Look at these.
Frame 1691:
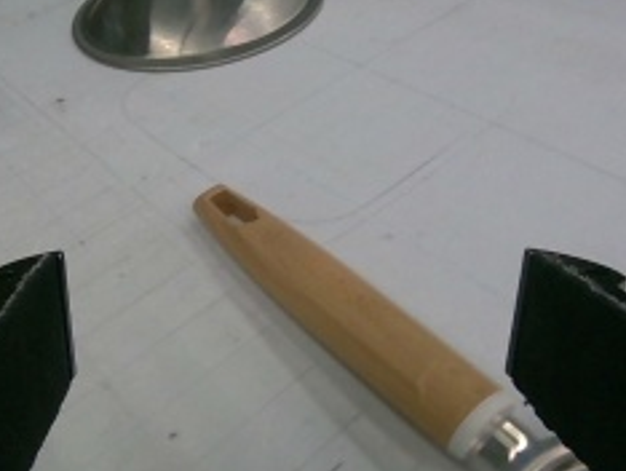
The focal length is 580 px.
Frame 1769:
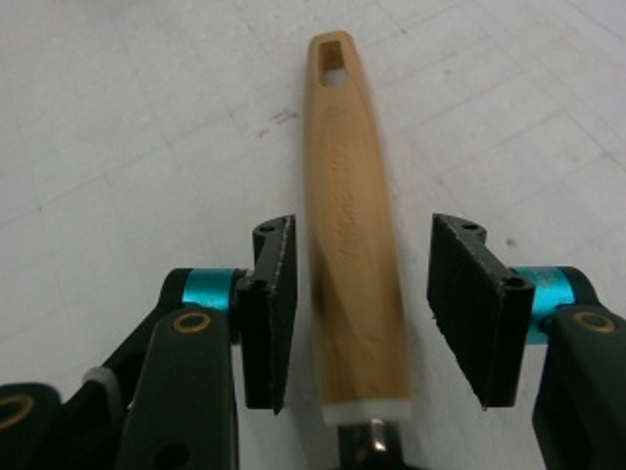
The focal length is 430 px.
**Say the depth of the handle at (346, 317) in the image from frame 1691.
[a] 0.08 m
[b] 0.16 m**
[b] 0.16 m

